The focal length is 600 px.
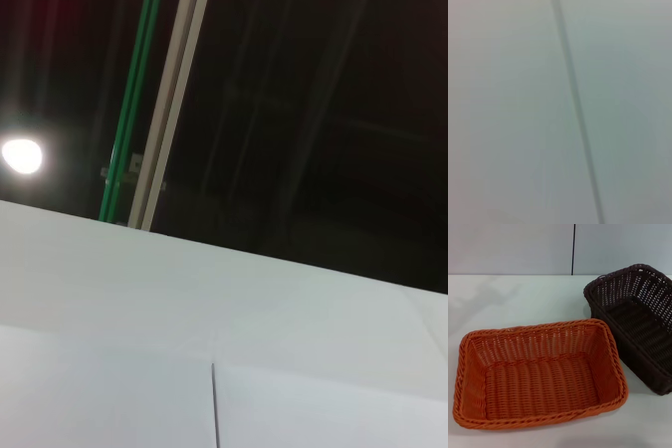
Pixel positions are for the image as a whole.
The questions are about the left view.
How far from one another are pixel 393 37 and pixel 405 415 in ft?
5.606

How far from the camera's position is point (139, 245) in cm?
110.7

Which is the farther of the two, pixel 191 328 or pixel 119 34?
pixel 119 34

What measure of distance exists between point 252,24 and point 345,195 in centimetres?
81.3

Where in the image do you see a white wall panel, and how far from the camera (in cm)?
[162,340], 86.0 cm

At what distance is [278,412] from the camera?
78.6cm

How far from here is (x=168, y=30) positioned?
2151 mm

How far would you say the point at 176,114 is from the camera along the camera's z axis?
7.521 ft

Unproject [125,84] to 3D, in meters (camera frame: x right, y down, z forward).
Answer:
(-0.366, -0.518, 2.243)

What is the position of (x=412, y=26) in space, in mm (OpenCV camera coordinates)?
(691, -724, 2208)

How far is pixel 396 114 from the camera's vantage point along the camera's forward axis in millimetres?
2365

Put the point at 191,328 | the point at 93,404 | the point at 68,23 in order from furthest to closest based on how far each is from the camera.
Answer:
the point at 68,23 → the point at 191,328 → the point at 93,404

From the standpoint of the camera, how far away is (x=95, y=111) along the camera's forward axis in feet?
7.514

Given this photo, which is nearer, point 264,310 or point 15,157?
point 264,310

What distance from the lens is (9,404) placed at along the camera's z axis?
675 millimetres

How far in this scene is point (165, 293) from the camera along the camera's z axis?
3.212 feet

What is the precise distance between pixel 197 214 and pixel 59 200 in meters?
0.566

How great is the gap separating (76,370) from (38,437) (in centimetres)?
11.8
